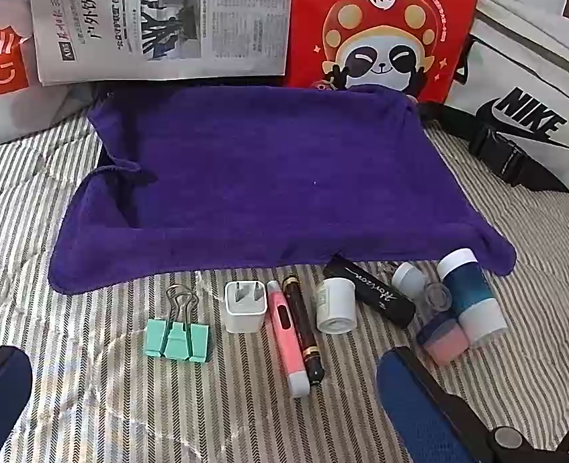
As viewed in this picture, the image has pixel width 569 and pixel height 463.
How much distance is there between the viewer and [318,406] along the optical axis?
10.03 inches

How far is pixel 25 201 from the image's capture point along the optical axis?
328mm

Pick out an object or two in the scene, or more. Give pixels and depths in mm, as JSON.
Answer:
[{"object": "purple towel", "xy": [253, 175], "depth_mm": 384}]

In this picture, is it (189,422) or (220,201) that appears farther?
(220,201)

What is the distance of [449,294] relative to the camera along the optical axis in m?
0.312

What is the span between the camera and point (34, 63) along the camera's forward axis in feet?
1.014

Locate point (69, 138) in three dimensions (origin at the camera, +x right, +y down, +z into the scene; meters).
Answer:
(-0.230, -0.103, 0.396)

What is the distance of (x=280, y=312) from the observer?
281 millimetres

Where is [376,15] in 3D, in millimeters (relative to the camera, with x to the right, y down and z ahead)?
(111, -235, 407)

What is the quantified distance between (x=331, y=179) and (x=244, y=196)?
0.090 meters

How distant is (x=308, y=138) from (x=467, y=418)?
0.383 meters

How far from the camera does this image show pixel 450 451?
0.248ft

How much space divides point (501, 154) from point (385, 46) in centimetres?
18.9

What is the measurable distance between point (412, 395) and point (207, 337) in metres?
0.190

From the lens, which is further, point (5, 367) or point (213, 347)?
point (213, 347)

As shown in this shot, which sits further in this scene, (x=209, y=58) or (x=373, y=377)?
(x=209, y=58)

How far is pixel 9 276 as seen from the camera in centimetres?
27.7

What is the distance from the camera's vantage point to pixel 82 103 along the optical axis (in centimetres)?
42.3
